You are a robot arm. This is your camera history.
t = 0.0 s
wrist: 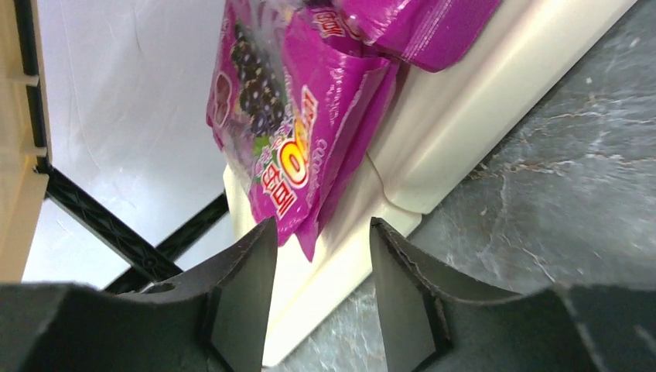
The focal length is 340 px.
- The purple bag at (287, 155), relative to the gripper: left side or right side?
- Left
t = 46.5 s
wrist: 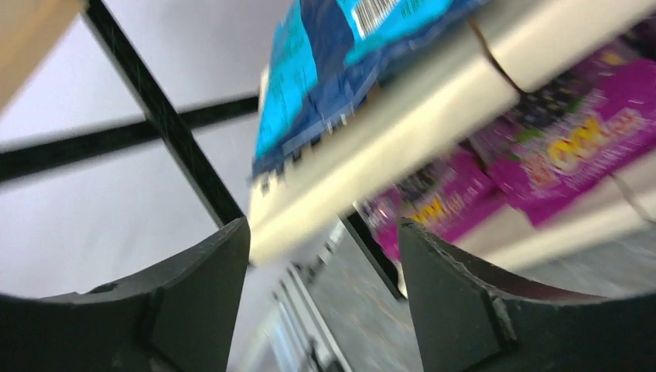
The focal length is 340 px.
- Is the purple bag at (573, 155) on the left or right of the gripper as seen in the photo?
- Right
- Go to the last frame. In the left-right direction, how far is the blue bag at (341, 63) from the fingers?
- Right by 1.0 centimetres
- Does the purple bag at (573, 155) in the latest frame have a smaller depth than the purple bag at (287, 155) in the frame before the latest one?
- Nope
